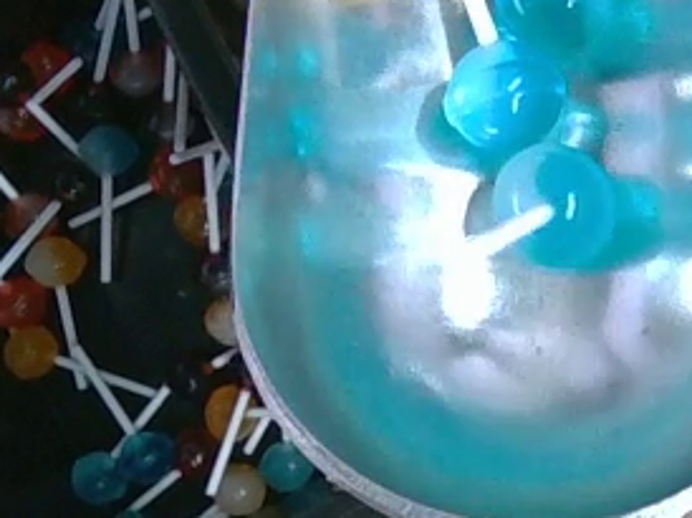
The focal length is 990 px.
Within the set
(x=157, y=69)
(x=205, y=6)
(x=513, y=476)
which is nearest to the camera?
(x=513, y=476)

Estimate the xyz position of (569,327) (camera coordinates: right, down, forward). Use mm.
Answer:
(23, 7, 102)

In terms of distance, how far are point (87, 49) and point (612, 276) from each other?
0.720 feet

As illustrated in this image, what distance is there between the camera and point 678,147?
106mm

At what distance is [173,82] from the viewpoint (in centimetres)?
28.3

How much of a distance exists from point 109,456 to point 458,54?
0.670ft

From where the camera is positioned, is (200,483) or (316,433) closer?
(316,433)

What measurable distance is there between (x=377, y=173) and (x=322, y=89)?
1.1 cm

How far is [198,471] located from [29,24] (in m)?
0.131

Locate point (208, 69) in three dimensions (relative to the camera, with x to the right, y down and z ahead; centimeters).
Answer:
(-2.7, -3.9, 21.3)

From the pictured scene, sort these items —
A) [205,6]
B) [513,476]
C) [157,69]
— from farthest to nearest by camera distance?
[157,69]
[205,6]
[513,476]

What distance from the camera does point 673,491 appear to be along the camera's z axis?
0.081 metres

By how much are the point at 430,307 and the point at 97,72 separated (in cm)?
20.5

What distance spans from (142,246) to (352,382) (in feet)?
0.669

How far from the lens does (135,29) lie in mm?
282

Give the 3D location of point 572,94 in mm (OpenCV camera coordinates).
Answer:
(27, -19, 114)

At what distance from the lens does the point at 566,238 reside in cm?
10.5

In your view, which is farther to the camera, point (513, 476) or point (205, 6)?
point (205, 6)

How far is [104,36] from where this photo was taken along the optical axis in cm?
28.5

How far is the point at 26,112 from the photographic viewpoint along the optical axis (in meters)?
0.292

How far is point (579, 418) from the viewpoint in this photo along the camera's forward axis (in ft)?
0.315

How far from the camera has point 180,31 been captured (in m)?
0.215

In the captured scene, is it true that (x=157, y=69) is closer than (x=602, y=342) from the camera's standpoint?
No
